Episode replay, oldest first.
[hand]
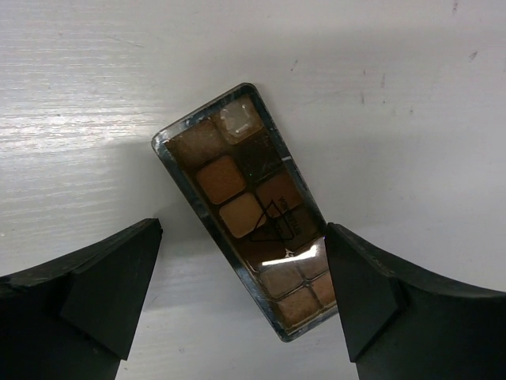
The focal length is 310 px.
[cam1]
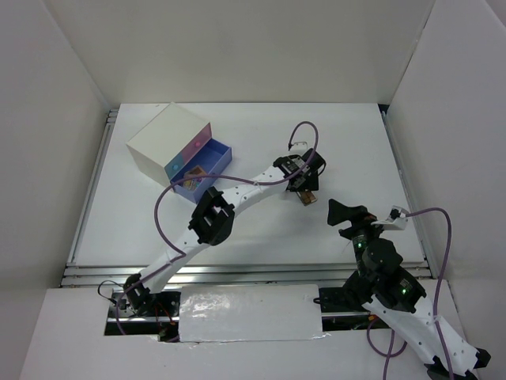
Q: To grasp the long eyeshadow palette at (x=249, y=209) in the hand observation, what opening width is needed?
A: 52 millimetres
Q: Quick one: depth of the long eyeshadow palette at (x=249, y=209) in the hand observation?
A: 152 millimetres
